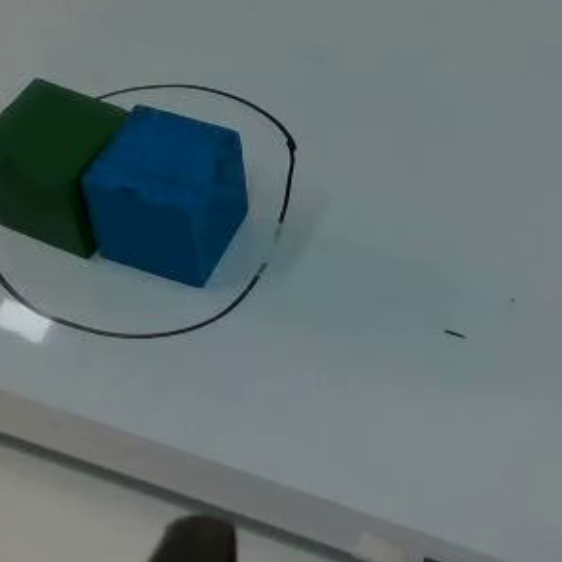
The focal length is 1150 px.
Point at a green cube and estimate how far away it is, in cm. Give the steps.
Pixel: (42, 158)
Edges: (20, 232), (68, 88)
Size in the image = sqrt((68 - 20)^2 + (232 - 88)^2) = 152 px
Real size ≈ 6.5 cm
Distance = focal length * real size / size in the image = 1150 * 6.5 / 152 = 49.2 cm
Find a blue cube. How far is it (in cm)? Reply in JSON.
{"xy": [167, 197], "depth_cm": 44.9}
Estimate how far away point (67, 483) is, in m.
0.430
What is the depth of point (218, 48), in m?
0.589
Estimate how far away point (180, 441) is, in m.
0.436
